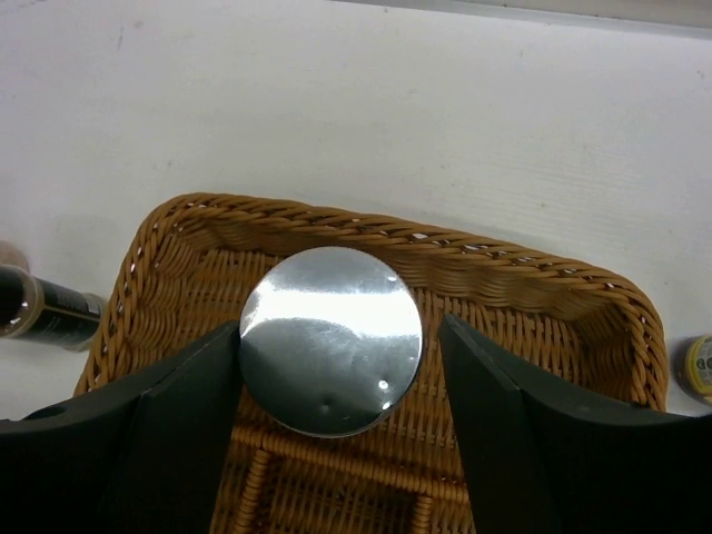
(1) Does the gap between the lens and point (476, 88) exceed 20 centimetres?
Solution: yes
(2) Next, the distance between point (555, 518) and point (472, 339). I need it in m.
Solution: 0.052 metres
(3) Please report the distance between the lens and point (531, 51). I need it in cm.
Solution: 34.6 centimetres
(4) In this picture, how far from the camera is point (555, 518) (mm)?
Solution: 69 millimetres
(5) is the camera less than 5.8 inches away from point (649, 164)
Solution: no
